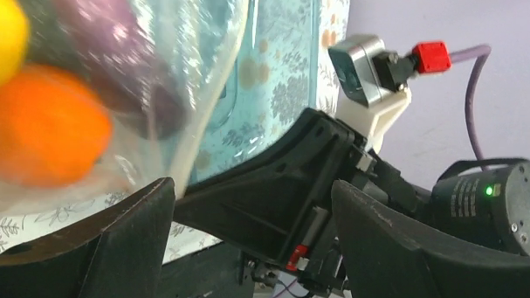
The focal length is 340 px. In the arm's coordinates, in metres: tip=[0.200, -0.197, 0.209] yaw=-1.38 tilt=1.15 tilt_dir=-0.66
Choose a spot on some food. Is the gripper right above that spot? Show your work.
Food: at (47, 126)
Going straight down, the gripper lands at: (23, 139)
Error right in the image ~ -0.023 m (as if seen from straight overhead; perspective puts the point's pixel right of the landing spot)
Error up in the image ~ 0.021 m
Image right, in the arm's axes = (cos(yaw), sin(yaw)) = (cos(-1.38), sin(-1.38)) = (0.190, -0.982)
Image up, in the arm's axes = (-sin(yaw), cos(yaw)) = (0.982, 0.190)
Move = error right * image right + error up * image up = -0.023 * (0.190, -0.982) + 0.021 * (0.982, 0.190) = (0.016, 0.027) m
Target = tip + move = (0.200, -0.197) + (0.016, 0.027) = (0.216, -0.170) m
Length of the move = sqrt(0.016**2 + 0.027**2) = 0.031 m
Lined up (within 0.02 m)? 0.031 >= 0.02, so no
